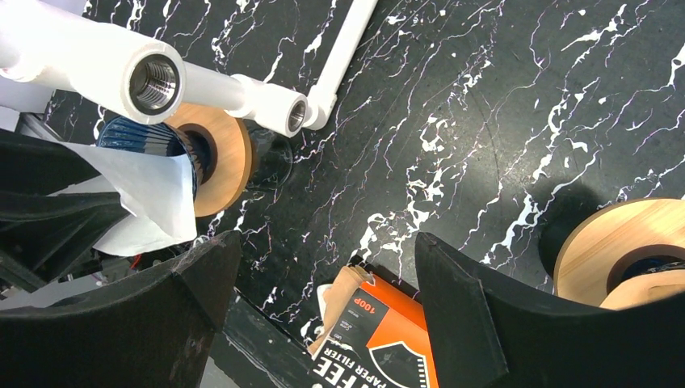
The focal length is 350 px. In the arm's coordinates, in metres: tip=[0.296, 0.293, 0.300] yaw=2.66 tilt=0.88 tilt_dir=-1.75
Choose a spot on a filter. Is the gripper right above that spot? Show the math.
Filter: pixel (129, 137)
Where the gripper would land: (414, 202)
Gap right in the picture ≈ -0.200 m
Gap up in the picture ≈ 0.061 m
Picture right, in the arm's axes = (cos(yaw), sin(yaw)) = (cos(2.66), sin(2.66)) = (-0.886, 0.463)
Picture up, in the arm's axes = (-sin(yaw), cos(yaw)) = (-0.463, -0.886)
Move = gap right × picture right + gap up × picture up = -0.200 × (-0.886, 0.463) + 0.061 × (-0.463, -0.886) = (0.149, -0.147) m
Target = tip + move = (0.296, 0.293) + (0.149, -0.147) = (0.445, 0.146) m
Length of the move = √(0.149² + (-0.147)²) = 0.209 m
Lined up (within 0.02 m)? 0.209 ≥ 0.02, so no
